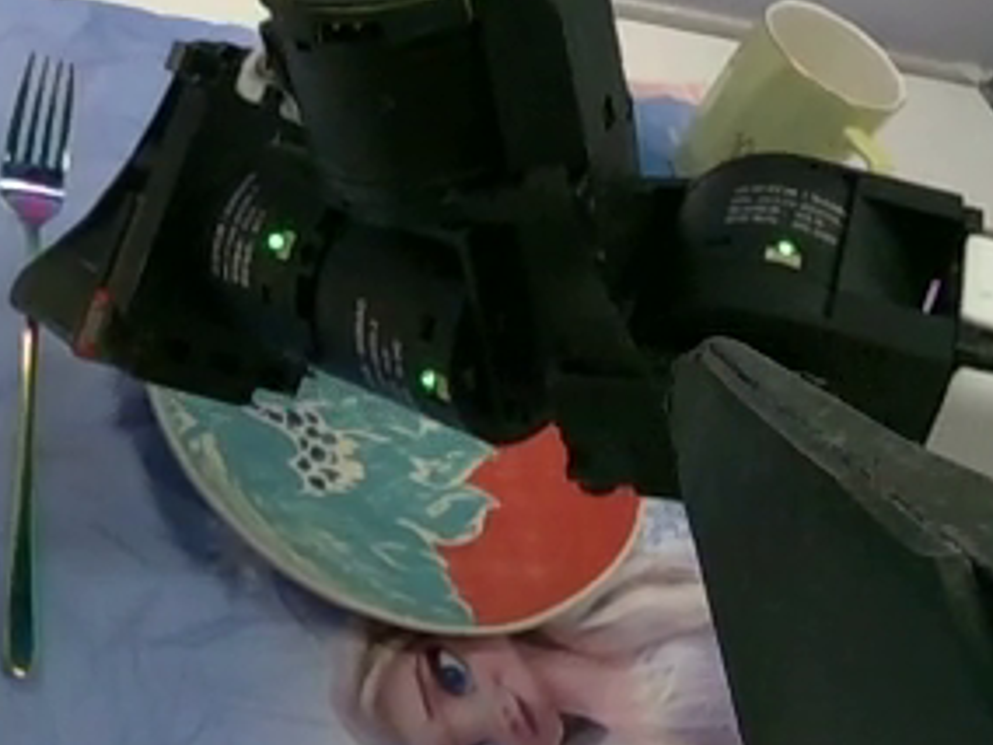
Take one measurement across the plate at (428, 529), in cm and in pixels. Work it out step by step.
True span ≈ 17.5 cm
Edge pixels: (176, 457), (618, 563)
Span in pixels = √((618 − 176)² + (563 − 457)²) = 455 px
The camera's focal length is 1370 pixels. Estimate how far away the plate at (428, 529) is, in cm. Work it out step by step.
Distance from the camera = focal length × true span / span in pixels = 1370 × 17.5 / 455 = 52.7 cm
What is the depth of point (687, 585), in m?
0.551
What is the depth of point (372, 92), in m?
0.287
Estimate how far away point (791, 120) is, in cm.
68.4
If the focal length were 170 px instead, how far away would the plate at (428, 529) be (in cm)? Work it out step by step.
Distance from the camera = focal length × true span / span in pixels = 170 × 17.5 / 455 = 6.5 cm
